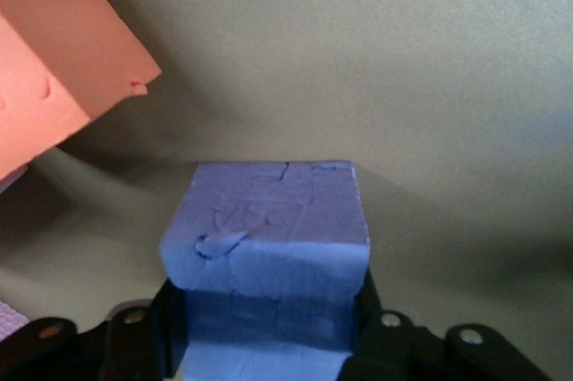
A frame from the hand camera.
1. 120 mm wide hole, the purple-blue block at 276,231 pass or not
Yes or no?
Yes.
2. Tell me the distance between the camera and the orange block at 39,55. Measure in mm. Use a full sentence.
The orange block at 39,55 lies at roughly 107 mm from the camera.
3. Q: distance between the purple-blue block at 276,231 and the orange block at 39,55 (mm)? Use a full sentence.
The purple-blue block at 276,231 and the orange block at 39,55 sit about 79 mm from each other.
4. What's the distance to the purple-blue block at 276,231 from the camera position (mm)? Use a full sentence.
The estimated depth of the purple-blue block at 276,231 from the camera is 131 mm.
